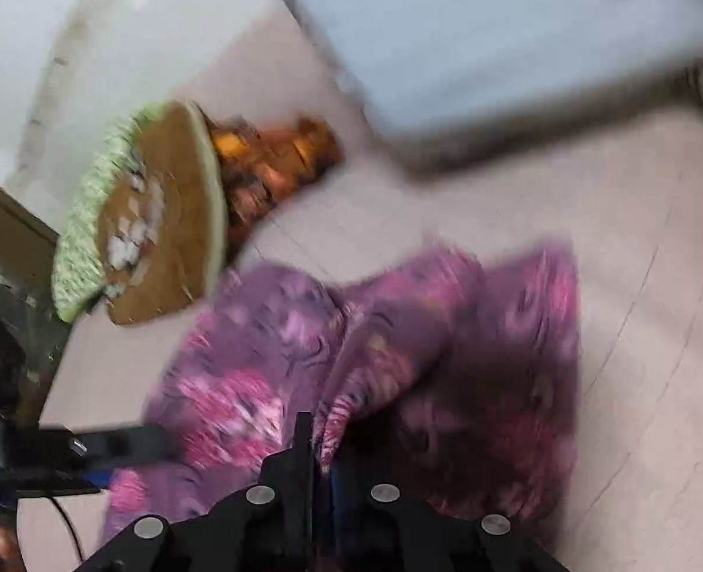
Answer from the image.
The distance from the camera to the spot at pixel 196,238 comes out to 38 centimetres.
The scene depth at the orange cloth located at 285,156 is 39 centimetres.
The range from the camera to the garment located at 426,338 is 14 centimetres.
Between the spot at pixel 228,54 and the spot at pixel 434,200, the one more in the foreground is the spot at pixel 434,200.
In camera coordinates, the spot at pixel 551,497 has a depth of 11 centimetres.
